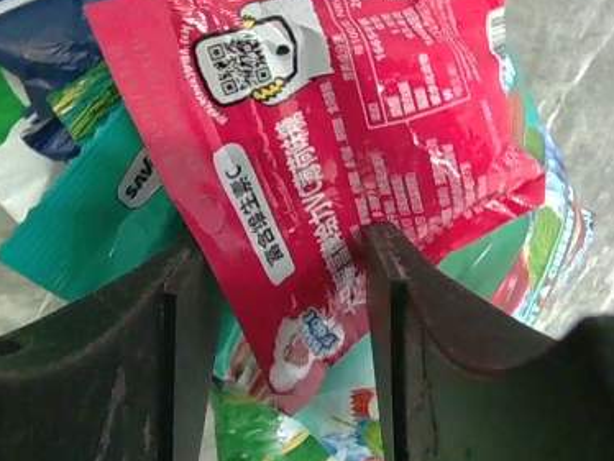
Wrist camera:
**Measuring how far the small red packet seen at <314, 97> is from the blue packet seen at <22, 18>, with the tape's end hooked on the small red packet seen at <314, 97>, which way does the tape run across the photo: left or right?
Options: right | left**
left

**If you listed the objects in the order a Hebrew reader scans a line, which comes last, the blue packet seen at <22, 18> or the small red packet seen at <314, 97>?
Options: the blue packet | the small red packet**
the blue packet

